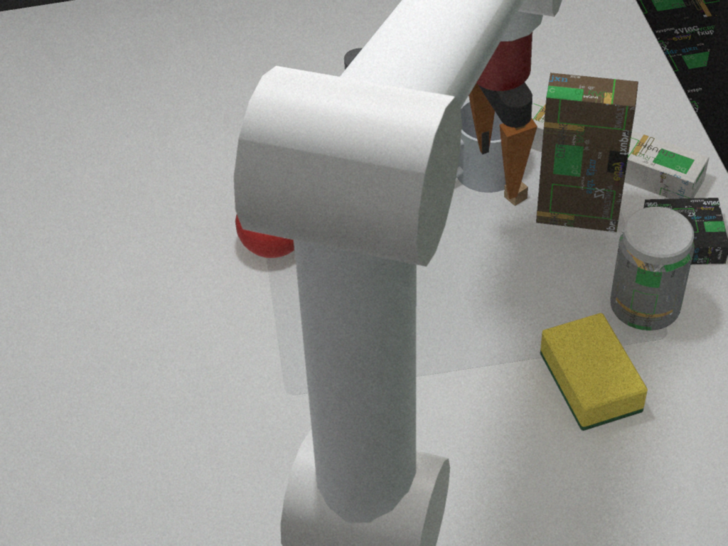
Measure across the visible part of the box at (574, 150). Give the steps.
Physical size ≈ 8.8 cm
Edges: (542, 147), (628, 156)
Size in pixels = √((628 - 542)² + (156 - 147)²) = 86 px
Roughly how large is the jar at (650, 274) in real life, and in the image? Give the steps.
Physical size ≈ 12.9 cm
Edges: (638, 329), (665, 207)
Size in pixels = √((665 - 638)² + (329 - 207)²) = 125 px
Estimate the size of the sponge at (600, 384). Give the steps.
Physical size ≈ 10.7 cm
Edges: (567, 322), (619, 419)
Size in pixels = √((619 - 567)² + (419 - 322)²) = 110 px
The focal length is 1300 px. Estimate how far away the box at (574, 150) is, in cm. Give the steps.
Depth = focal length × physical size / size in pixels = 1300 × 8.8 / 86 = 133.0 cm
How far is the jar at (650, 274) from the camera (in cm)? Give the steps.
Depth = focal length × physical size / size in pixels = 1300 × 12.9 / 125 = 134.2 cm
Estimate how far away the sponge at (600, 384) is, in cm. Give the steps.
Depth = focal length × physical size / size in pixels = 1300 × 10.7 / 110 = 126.5 cm
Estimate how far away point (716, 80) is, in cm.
202.5
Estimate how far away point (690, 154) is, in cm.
142.9
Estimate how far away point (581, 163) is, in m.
1.341
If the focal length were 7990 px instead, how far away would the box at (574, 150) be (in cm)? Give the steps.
Depth = focal length × physical size / size in pixels = 7990 × 8.8 / 86 = 817.6 cm
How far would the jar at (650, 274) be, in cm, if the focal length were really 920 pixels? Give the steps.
Depth = focal length × physical size / size in pixels = 920 × 12.9 / 125 = 94.9 cm
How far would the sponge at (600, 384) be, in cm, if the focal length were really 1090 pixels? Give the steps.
Depth = focal length × physical size / size in pixels = 1090 × 10.7 / 110 = 106.0 cm
